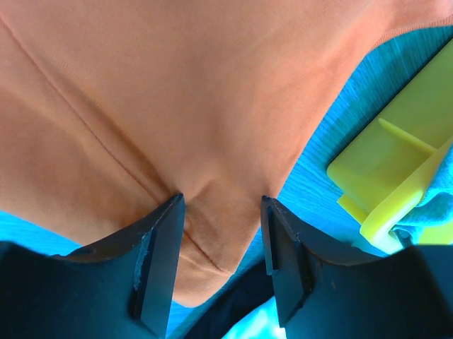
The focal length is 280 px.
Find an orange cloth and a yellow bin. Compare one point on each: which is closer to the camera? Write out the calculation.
Orange cloth: pixel (137, 102), depth: about 10.7 cm
Yellow bin: pixel (384, 171), depth: about 17.3 cm
Depths: 10.7 < 17.3
Closer to the camera: orange cloth
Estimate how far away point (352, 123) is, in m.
0.189
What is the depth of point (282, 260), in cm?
10.2
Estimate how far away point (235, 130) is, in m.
0.135
